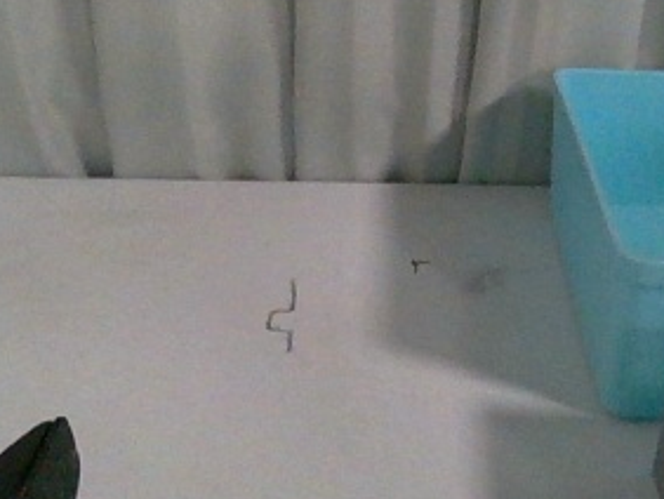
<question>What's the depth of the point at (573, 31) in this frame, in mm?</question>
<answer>606 millimeters</answer>
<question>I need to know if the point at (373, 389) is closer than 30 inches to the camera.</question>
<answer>yes</answer>
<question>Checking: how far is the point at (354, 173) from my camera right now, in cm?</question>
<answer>69.0 centimeters</answer>
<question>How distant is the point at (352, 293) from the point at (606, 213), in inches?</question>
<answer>7.0 inches</answer>
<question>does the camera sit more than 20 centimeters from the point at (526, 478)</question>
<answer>yes</answer>
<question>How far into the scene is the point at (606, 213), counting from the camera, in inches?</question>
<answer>17.9 inches</answer>
